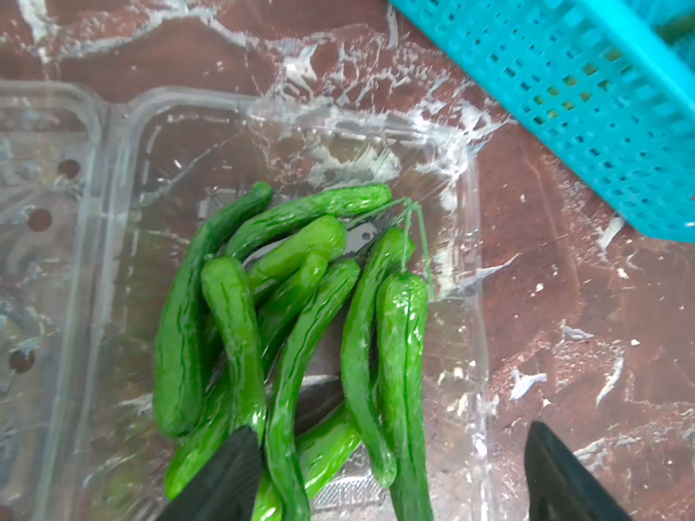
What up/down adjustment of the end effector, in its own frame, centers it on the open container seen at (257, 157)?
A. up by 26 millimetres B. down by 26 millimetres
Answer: A
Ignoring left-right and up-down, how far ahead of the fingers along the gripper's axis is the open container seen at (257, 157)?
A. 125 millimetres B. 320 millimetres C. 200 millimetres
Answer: A
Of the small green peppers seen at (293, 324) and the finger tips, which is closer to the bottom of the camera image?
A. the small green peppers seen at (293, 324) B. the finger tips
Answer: B
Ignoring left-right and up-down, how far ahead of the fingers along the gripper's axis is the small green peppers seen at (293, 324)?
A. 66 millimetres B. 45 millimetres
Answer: A
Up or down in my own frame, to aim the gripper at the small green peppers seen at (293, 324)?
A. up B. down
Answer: B
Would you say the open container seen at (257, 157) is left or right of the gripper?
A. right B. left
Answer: B
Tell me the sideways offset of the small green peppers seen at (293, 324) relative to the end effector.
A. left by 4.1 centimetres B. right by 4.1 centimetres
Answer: A
